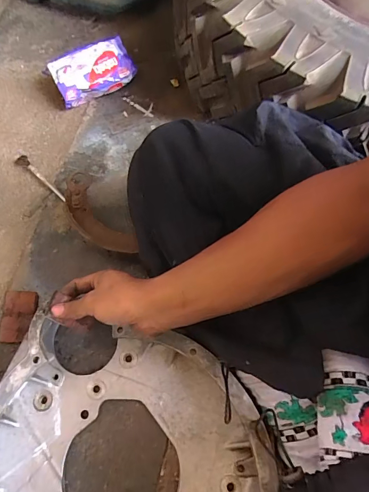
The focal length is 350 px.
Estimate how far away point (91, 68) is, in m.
0.663
